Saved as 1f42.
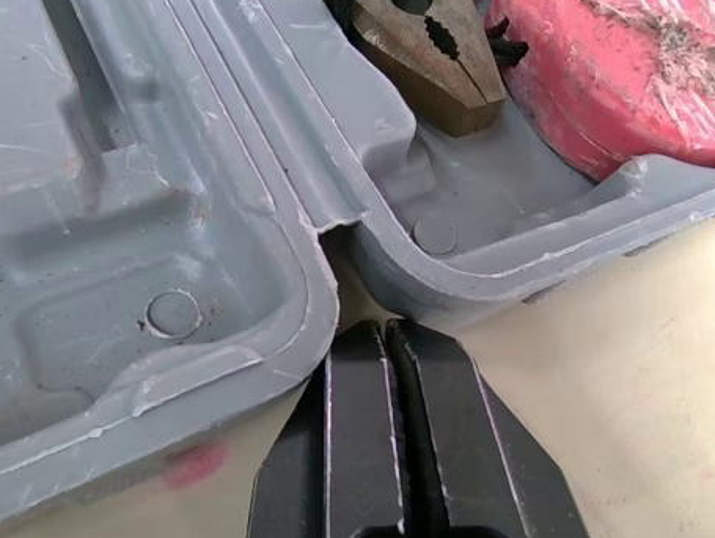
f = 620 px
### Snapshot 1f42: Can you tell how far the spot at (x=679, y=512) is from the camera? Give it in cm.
10.8 cm

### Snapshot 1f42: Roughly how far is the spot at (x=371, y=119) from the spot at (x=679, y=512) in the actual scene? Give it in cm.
8.7 cm

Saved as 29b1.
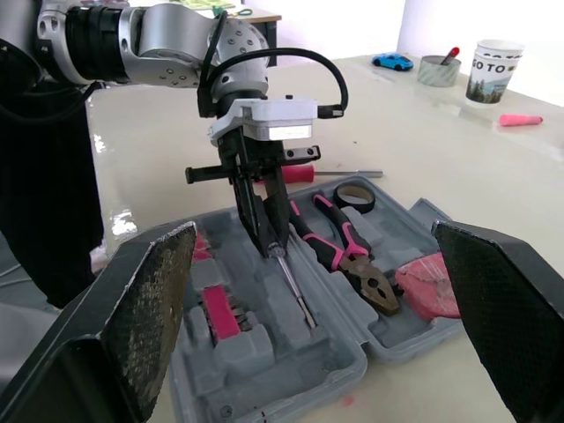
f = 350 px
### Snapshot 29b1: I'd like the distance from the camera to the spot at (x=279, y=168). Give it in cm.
29.2 cm

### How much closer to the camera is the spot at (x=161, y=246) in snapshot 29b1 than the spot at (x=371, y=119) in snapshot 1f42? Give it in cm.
2.8 cm

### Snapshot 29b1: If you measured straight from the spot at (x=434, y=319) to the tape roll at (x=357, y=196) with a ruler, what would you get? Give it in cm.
15.0 cm

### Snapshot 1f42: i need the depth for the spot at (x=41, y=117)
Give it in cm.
9.1 cm

